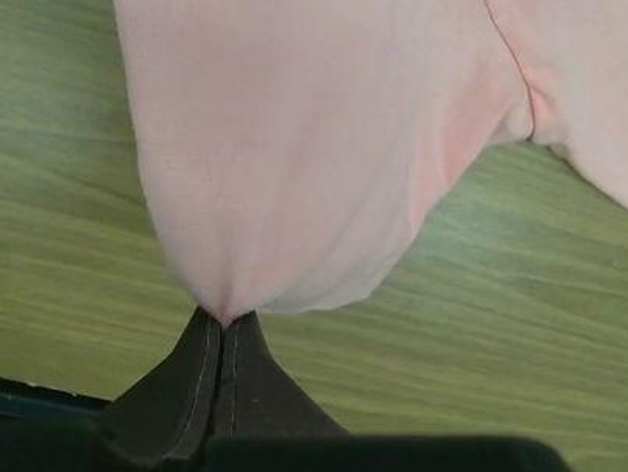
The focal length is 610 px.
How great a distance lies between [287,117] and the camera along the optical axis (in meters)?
0.241

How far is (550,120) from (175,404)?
21.4 centimetres

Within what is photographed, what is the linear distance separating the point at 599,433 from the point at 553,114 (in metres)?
0.182

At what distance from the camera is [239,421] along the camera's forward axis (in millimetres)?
80

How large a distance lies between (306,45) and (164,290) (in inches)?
4.45

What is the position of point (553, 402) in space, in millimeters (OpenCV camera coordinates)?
(121, 85, 319)

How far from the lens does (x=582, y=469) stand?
34.4 cm

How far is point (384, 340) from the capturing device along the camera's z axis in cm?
28.3

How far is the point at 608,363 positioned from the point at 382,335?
121 millimetres

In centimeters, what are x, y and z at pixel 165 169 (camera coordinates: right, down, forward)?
(-5.9, -2.7, 23.9)

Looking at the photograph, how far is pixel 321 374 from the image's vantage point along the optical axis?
283mm

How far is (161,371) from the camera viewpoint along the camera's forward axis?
9.9cm

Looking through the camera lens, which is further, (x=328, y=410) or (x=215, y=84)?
(x=328, y=410)

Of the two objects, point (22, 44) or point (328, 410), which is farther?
point (328, 410)

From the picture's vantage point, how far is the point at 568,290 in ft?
0.958

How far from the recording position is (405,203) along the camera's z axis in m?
0.258

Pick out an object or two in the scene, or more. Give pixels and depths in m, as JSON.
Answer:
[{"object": "pinched cloth", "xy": [281, 130], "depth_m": 0.243}]

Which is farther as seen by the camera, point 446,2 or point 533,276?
point 533,276
